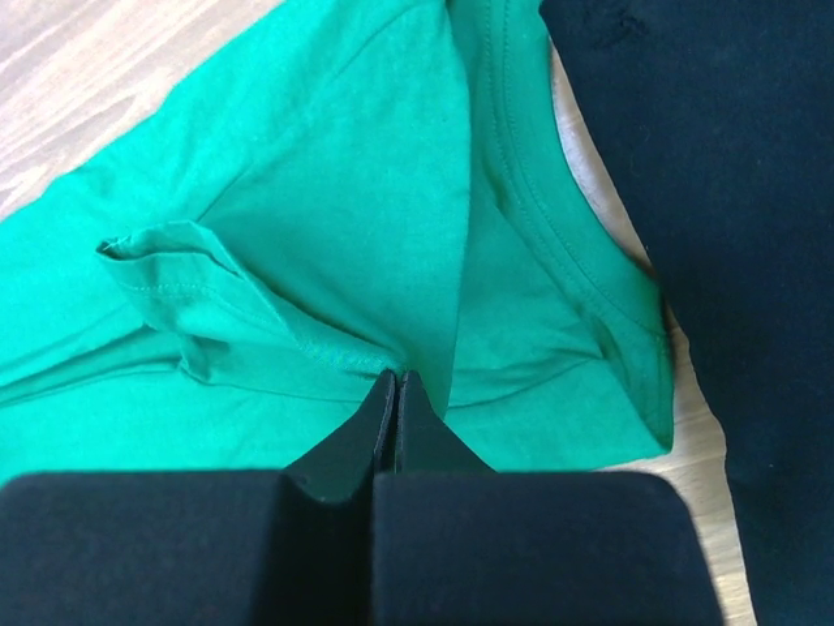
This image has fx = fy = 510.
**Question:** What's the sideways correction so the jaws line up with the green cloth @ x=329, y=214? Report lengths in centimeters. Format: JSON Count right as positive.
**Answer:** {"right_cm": -3.5}

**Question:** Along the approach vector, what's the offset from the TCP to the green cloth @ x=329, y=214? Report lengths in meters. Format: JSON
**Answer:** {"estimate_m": 0.106}

